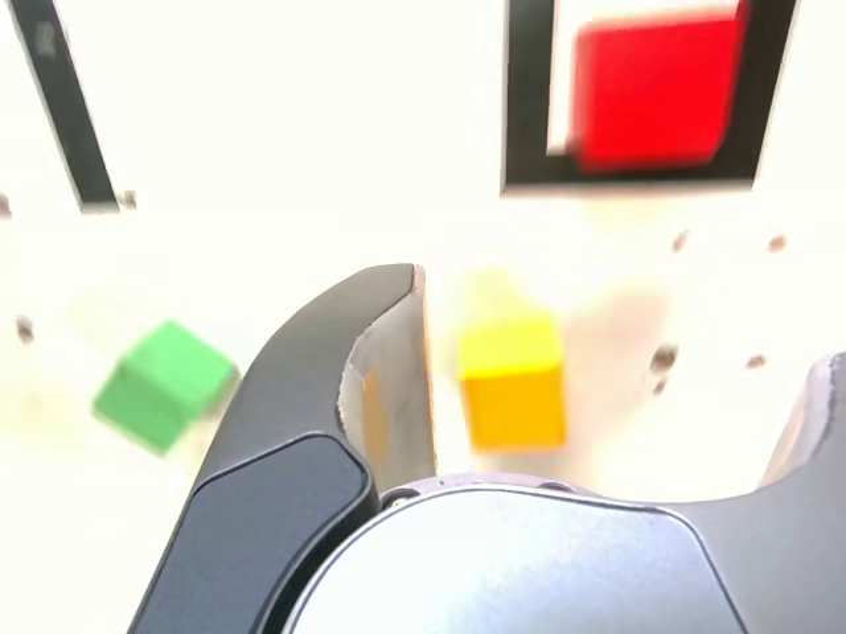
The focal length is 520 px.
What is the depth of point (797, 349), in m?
0.23
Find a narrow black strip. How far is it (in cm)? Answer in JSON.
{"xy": [40, 29], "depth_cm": 20.1}
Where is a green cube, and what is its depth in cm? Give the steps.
Location: (172, 377)
Endpoints: (131, 435), (197, 340)
Size in pixels = √((197 - 131)² + (435 - 340)²) = 116 px
Actual size ≈ 5.2 cm
Distance from the camera = focal length · actual size / size in pixels = 520 · 5.2 / 116 = 23.3 cm
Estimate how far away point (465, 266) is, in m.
0.23
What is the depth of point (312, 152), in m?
0.21
